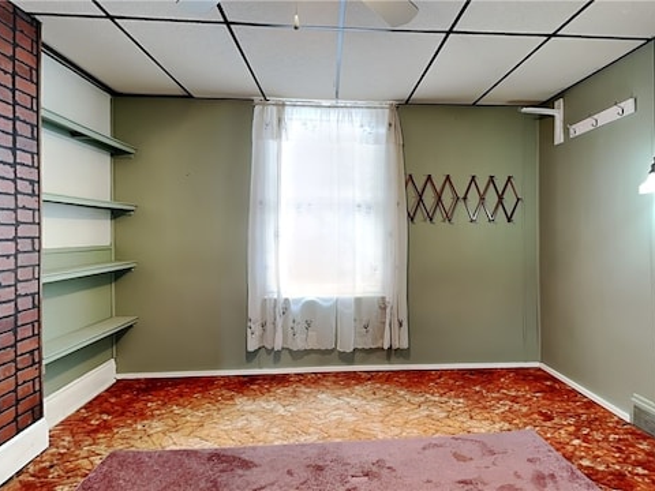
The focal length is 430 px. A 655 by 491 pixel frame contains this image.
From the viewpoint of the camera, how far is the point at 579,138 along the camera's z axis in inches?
121

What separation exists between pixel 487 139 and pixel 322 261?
1808mm

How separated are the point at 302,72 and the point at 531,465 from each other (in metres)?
2.76

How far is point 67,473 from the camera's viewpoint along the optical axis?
2.21 metres

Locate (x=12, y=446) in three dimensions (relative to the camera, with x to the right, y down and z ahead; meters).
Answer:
(-1.56, 1.00, 2.22)

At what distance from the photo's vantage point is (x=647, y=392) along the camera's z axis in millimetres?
2463

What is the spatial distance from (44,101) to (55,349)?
1.51 m

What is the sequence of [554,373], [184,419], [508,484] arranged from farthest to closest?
[554,373] > [184,419] > [508,484]

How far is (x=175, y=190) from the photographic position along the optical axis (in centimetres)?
366

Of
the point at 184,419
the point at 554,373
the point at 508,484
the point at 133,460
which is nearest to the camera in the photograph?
the point at 508,484

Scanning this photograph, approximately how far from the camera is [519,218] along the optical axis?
12.2 ft

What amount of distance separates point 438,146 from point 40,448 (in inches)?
136

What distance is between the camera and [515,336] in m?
3.73

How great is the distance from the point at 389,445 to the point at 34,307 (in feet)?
6.84

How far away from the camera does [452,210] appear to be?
3701mm

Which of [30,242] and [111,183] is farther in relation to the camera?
[111,183]

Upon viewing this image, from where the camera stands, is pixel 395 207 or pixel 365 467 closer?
pixel 365 467

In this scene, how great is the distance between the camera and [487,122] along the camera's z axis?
12.1 ft

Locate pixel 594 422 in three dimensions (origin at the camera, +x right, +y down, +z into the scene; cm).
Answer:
(169, 112, 260)

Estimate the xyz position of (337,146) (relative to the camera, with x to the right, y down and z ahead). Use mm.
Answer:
(91, -833, 3589)

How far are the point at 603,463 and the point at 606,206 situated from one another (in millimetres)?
1604

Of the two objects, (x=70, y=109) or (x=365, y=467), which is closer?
(x=365, y=467)

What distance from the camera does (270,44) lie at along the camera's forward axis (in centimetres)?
257
